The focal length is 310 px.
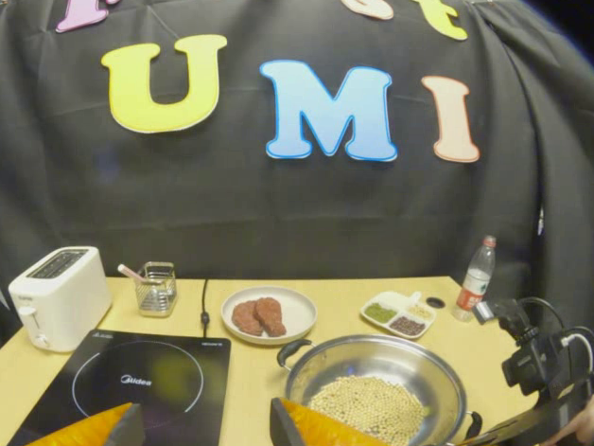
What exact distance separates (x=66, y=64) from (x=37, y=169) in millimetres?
380

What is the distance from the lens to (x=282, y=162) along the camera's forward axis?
0.801 meters

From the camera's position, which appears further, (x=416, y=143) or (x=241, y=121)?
(x=416, y=143)

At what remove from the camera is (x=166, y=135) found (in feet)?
2.338

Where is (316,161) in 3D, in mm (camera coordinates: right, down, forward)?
(60, -191, 820)

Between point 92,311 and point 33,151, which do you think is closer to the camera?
point 92,311

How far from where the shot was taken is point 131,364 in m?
0.377

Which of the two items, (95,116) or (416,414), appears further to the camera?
(95,116)

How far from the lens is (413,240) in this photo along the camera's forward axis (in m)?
0.937

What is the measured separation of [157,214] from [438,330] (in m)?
0.808

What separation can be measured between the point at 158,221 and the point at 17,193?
48.6 cm

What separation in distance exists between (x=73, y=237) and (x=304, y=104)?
31.26 inches

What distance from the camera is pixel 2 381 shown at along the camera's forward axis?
10.92 inches

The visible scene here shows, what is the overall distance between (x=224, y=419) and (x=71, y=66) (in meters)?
1.039

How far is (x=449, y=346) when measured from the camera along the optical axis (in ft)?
1.898

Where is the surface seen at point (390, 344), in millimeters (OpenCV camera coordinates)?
(180, 231, 486)

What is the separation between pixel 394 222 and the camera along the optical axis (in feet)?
2.986

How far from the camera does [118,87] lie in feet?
2.091

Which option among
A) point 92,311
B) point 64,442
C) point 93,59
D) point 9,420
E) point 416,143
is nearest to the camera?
point 64,442

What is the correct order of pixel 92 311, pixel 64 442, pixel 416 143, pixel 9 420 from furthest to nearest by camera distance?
pixel 416 143 → pixel 92 311 → pixel 9 420 → pixel 64 442

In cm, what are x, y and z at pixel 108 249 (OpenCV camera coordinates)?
(-54.1, 7.8, 74.9)

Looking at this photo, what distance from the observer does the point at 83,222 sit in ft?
2.336

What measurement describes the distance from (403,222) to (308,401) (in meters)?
0.687
